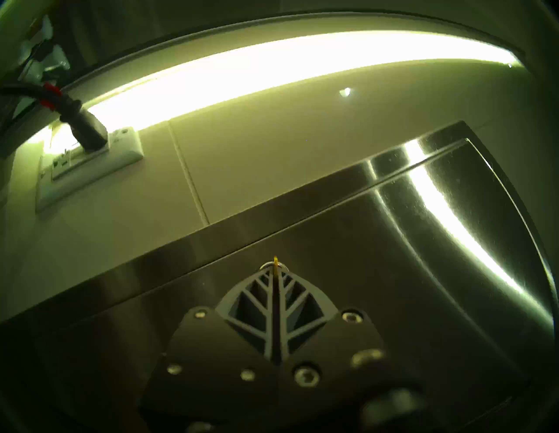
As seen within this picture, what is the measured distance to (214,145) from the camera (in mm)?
183

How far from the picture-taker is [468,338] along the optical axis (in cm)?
12.2

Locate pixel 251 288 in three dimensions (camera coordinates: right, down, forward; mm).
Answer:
(-12, 35, 98)

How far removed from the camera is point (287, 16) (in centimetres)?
18.0

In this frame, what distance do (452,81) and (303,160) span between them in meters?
0.29

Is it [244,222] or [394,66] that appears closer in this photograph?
[244,222]

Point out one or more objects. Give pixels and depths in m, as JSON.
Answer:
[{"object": "brushed-steel towel dispenser", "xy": [392, 257], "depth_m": 0.145}]

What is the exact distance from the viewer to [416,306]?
0.434 feet

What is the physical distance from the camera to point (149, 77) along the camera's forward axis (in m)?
0.18

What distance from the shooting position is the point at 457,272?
0.14 m

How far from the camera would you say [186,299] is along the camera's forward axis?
0.13m

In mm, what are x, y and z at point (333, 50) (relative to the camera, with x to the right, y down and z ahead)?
(74, -210, 244)

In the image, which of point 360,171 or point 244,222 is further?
point 360,171

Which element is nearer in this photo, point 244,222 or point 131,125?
point 244,222

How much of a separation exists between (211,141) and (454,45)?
0.48 m

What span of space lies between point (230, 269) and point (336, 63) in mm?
265

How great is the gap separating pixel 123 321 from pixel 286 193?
0.14m

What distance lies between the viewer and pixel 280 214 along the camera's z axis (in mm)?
155
